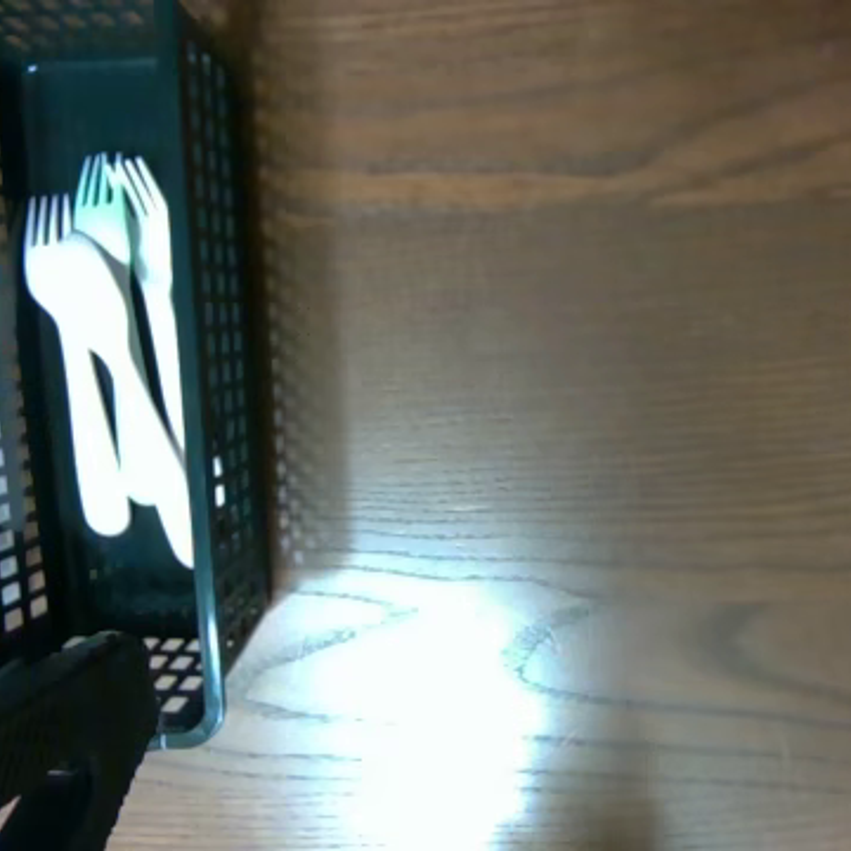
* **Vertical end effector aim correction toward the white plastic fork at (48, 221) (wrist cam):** up
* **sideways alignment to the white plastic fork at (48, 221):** 20.6cm to the left
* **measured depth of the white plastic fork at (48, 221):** 34.0cm
